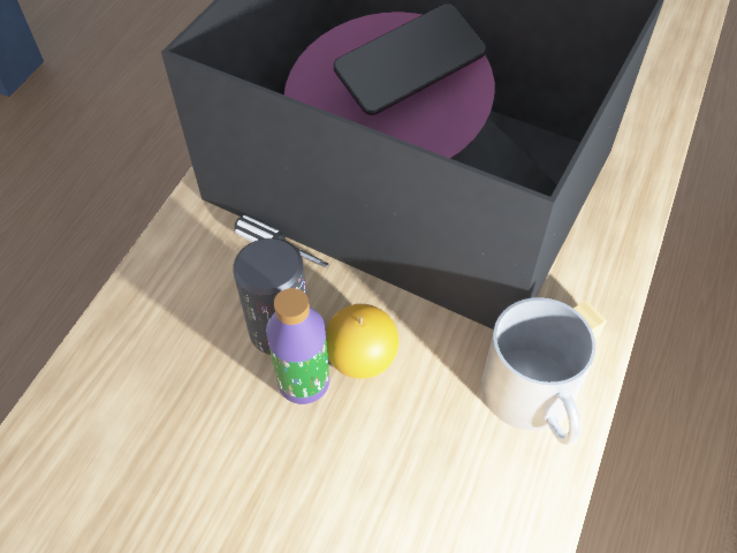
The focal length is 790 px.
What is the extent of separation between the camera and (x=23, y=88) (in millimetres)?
2107

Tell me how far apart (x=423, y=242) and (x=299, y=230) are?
165mm

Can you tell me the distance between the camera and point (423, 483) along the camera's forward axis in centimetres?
74.0

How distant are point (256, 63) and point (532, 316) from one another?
434mm

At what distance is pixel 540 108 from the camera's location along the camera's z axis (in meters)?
0.97

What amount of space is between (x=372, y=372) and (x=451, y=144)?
0.815ft

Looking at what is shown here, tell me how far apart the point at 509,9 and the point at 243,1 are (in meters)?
0.29

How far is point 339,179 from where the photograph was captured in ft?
2.52

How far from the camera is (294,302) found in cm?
68.0

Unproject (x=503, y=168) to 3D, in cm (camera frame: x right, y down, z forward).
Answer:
(15.0, -11.9, 88.0)

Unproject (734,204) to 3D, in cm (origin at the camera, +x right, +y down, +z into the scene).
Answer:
(84.6, -16.7, 185.8)

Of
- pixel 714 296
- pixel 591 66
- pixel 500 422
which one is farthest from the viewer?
pixel 714 296

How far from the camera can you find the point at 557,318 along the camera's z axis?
755 millimetres

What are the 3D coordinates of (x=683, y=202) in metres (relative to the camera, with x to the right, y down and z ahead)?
(0.732, -0.173, 1.863)

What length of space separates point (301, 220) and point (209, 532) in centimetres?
33.7

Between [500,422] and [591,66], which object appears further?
[591,66]

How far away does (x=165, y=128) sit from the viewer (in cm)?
201.5

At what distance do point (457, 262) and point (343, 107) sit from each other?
227mm

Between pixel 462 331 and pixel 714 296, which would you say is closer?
pixel 462 331

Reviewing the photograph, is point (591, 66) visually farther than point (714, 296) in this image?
No

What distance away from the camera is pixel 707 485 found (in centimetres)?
147.9

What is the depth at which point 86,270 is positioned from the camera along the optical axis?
69.43 inches

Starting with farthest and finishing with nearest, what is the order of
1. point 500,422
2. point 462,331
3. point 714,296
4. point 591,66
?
point 714,296 → point 591,66 → point 462,331 → point 500,422
